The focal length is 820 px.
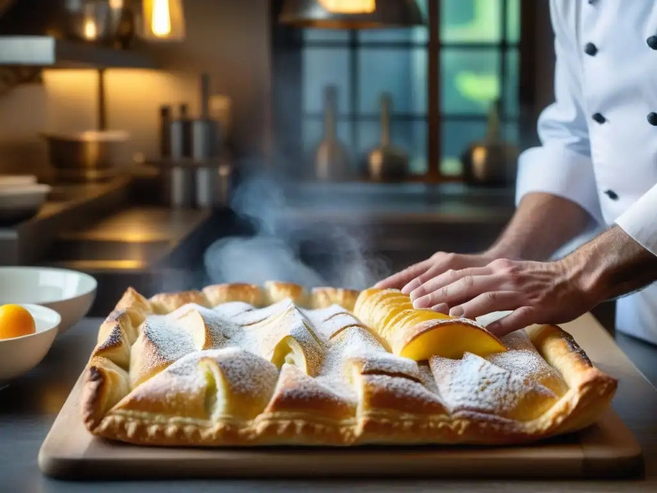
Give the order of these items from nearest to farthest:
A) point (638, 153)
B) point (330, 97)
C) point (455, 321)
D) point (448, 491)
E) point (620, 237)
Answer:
point (448, 491), point (455, 321), point (620, 237), point (638, 153), point (330, 97)

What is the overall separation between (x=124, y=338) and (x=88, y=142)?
280cm

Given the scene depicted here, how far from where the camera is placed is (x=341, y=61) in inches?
194

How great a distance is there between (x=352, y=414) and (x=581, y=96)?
46.8 inches

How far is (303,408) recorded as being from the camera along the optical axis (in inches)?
33.7

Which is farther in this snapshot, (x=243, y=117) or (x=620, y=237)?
(x=243, y=117)

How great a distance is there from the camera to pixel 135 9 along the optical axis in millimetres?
4535

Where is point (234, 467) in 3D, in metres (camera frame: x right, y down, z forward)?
(-0.10, 0.23, 0.84)

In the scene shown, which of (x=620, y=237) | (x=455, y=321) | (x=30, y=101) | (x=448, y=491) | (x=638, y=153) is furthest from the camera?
(x=30, y=101)

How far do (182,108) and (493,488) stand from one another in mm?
3673

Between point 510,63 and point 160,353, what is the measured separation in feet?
14.2

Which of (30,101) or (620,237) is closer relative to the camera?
(620,237)

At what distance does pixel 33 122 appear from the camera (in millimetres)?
3744

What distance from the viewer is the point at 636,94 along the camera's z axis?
155 cm

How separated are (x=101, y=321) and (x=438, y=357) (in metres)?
0.74

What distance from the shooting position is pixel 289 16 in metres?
2.43

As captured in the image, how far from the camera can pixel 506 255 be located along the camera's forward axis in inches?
62.0

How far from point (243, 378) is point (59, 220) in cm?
220

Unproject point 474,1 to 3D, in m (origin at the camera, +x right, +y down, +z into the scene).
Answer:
(0.87, -1.45, 4.87)

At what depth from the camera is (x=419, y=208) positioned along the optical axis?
4238 mm

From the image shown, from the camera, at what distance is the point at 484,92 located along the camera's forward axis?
497cm

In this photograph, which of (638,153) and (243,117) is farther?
(243,117)

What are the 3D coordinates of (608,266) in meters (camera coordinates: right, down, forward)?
(0.41, 0.03, 1.20)
